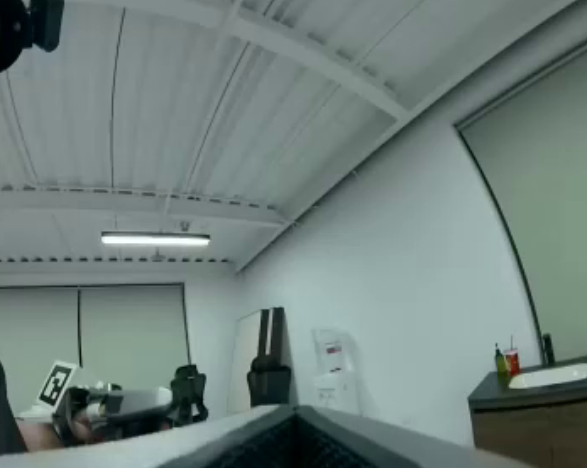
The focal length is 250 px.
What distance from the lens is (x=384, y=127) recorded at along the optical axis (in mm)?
2024

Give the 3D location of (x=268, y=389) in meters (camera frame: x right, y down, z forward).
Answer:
(-0.252, 1.481, 2.133)

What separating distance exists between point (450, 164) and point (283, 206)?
6.475 ft

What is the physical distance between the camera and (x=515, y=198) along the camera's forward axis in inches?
55.76

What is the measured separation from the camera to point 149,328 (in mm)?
3482

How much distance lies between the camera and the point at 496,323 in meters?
1.275

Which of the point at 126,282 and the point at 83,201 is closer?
the point at 83,201

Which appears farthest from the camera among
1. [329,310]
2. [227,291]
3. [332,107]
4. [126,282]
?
[227,291]

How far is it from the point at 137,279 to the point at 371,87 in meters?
4.022

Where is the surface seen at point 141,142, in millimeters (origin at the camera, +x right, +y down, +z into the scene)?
(-1212, -772, 1882)

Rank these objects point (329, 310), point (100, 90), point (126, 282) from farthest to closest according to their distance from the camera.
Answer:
point (126, 282) → point (329, 310) → point (100, 90)

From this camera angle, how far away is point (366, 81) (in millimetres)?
1600

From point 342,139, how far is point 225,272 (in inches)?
126.63

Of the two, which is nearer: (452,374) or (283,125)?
(452,374)

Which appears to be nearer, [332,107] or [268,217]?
[332,107]

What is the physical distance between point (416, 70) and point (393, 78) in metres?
0.192

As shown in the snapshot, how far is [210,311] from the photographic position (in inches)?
159.61

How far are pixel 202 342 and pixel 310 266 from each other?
2.309 m

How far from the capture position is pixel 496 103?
1552mm

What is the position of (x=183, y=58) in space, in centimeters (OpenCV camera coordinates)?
(-66.8, -111.3, 140.8)

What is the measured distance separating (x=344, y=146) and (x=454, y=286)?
5.188ft

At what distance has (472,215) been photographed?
5.045ft

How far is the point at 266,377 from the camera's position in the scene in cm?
220.7
